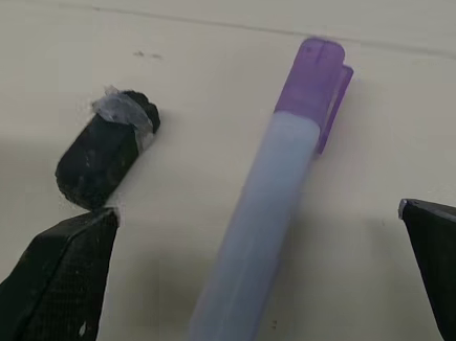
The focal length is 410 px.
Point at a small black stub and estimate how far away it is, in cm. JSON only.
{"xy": [106, 149], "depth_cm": 12.8}
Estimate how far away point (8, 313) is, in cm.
5.9
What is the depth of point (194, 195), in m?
0.136
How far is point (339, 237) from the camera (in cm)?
12.5
